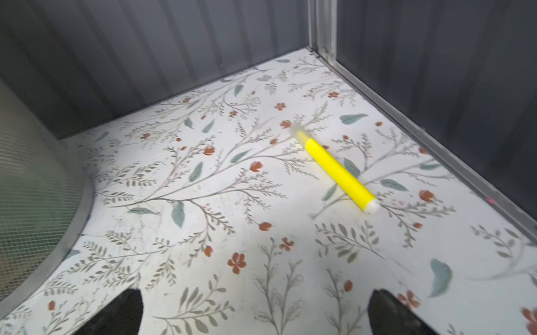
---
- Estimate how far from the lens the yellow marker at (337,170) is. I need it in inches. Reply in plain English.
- I'd estimate 9.1 inches.
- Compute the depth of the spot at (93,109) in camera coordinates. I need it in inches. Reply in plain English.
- Its depth is about 16.8 inches.
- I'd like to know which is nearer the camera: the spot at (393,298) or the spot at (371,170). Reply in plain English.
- The spot at (393,298) is nearer the lens.
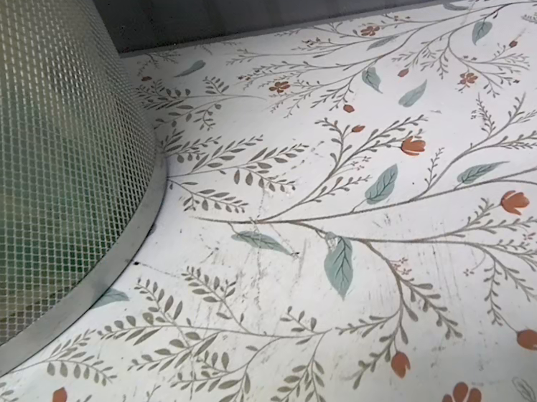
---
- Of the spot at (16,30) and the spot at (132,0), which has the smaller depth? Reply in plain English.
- The spot at (16,30) is in front.
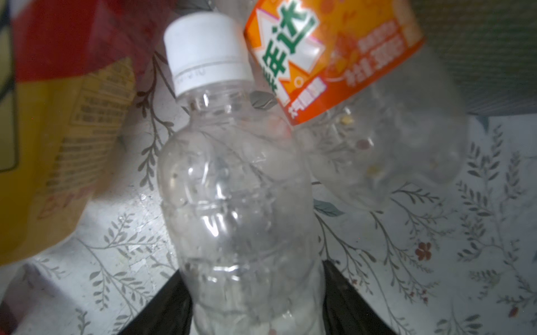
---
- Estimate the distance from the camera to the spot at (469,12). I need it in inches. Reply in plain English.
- Somewhere near 2.6 inches.
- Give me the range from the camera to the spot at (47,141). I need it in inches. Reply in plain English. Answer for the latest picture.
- Its depth is about 2.4 inches.
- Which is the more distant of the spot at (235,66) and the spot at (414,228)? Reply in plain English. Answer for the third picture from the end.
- The spot at (235,66) sits farther back.
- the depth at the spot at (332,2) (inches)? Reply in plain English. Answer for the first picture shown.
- It's about 16.5 inches away.
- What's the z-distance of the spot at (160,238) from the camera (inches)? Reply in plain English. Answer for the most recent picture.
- 4.6 inches.
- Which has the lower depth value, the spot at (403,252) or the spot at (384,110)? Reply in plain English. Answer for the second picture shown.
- The spot at (403,252) sits closer.
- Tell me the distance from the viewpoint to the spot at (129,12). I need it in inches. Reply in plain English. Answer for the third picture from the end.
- I'd estimate 14.1 inches.
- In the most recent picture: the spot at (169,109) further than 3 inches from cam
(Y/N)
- Y
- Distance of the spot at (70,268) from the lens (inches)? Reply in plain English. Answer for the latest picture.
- It's 4.5 inches away.
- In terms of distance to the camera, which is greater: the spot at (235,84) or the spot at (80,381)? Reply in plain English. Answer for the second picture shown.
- I think the spot at (235,84).
